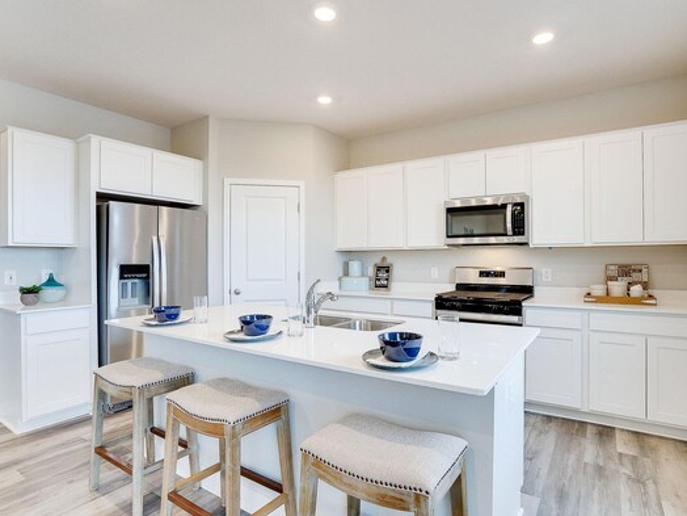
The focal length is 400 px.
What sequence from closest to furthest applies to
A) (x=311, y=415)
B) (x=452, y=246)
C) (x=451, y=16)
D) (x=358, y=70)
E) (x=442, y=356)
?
(x=442, y=356)
(x=311, y=415)
(x=451, y=16)
(x=358, y=70)
(x=452, y=246)

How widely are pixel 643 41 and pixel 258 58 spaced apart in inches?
105

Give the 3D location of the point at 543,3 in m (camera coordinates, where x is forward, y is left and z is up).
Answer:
(2.25, -1.16, 1.47)

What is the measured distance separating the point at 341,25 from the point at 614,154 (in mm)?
2314

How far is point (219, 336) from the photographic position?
1.96 metres

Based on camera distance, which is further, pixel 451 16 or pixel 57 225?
pixel 57 225

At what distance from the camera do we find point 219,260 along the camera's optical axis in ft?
13.9

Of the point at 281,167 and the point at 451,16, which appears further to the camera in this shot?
the point at 281,167

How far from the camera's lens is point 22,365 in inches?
123

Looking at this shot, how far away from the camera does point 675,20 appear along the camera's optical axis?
236 centimetres

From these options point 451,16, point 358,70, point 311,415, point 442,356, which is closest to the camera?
point 442,356

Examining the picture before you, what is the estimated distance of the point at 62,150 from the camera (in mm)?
3516

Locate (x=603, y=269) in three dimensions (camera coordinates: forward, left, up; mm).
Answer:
(3376, -2292, -105)

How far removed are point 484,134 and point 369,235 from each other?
159 cm

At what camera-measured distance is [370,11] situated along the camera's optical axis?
7.82 feet

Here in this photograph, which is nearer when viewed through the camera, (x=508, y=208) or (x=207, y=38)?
(x=207, y=38)

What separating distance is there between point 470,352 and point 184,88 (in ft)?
10.8

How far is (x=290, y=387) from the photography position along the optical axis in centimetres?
189

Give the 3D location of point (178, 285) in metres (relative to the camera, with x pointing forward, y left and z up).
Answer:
(3.88, 1.54, -0.26)

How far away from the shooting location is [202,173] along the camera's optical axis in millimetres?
4261

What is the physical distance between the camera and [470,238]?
3717 mm

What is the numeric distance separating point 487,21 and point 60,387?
406cm

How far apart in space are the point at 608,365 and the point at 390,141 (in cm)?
319
